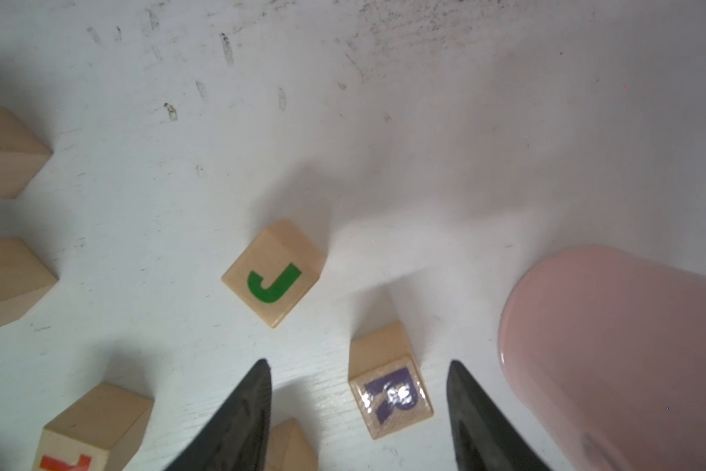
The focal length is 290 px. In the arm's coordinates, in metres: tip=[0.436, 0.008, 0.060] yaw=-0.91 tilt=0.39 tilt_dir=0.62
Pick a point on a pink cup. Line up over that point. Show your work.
Pink cup: pixel (628, 358)
Spot straight below the gripper: (358, 311)
Offset right in the picture ≈ 0.083 m
Offset up in the picture ≈ 0.010 m (as if seen from straight overhead; perspective puts the point's pixel below the landing spot)
Picture right, in the arm's axes = (cos(yaw), sin(yaw)) = (cos(-0.91), sin(-0.91)) = (0.614, -0.790)
Picture up, in the arm's axes = (-sin(yaw), cos(yaw)) = (0.790, 0.614)
Move = offset right × picture right + offset up × picture up = 0.083 × (0.614, -0.790) + 0.010 × (0.790, 0.614) = (0.059, -0.059) m
Target = tip + move = (0.436, 0.008) + (0.059, -0.059) = (0.495, -0.051) m
Length of the move = √(0.059² + (-0.059)²) = 0.083 m
Already lined up (within 0.02 m)? 0.083 ≥ 0.02, so no
